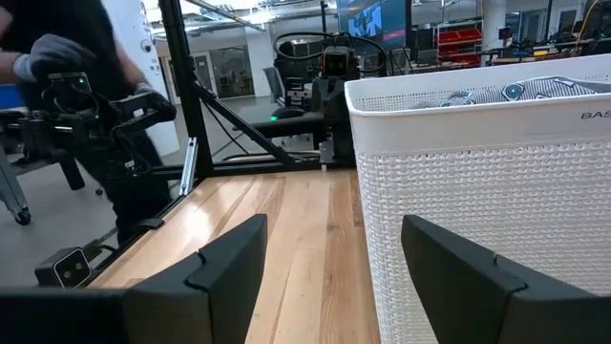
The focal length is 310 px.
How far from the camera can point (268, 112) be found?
1326 millimetres

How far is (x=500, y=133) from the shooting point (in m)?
0.166

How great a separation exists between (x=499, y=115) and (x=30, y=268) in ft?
9.331

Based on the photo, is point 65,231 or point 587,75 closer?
point 587,75

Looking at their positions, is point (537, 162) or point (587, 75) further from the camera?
point (587, 75)

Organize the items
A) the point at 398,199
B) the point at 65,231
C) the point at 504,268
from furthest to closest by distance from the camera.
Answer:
1. the point at 65,231
2. the point at 398,199
3. the point at 504,268

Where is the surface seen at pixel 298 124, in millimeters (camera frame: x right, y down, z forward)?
(-28, -178, 1126)

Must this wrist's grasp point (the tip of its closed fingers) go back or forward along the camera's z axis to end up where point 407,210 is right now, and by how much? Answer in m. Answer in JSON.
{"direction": "forward", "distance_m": 0.085}

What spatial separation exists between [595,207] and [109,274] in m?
0.530

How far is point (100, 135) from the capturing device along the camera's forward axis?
0.779 meters

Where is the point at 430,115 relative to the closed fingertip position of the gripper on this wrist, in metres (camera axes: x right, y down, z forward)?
(0.056, -0.050, 0.056)

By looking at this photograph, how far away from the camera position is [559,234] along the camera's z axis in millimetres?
190

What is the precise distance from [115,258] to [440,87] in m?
0.546

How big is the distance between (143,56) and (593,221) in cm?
514.4

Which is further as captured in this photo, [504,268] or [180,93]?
[180,93]

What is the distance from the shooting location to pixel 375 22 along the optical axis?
1.130 m

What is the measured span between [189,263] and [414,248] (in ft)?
0.214

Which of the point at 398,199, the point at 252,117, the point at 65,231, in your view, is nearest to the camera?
the point at 398,199

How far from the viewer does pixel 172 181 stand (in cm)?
85.0

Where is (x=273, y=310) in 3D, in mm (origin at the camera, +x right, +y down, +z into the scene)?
(-36, 151, 344)

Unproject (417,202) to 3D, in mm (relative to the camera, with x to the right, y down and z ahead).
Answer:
(69, 17, 190)

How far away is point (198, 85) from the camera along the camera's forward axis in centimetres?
73.6

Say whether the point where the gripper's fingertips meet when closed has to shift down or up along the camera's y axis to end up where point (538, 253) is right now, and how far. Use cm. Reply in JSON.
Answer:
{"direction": "down", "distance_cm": 3.3}

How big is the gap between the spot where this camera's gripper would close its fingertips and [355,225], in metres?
0.399

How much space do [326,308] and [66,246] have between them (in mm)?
2739

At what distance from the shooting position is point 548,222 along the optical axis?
0.615ft

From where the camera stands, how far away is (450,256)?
0.076 metres
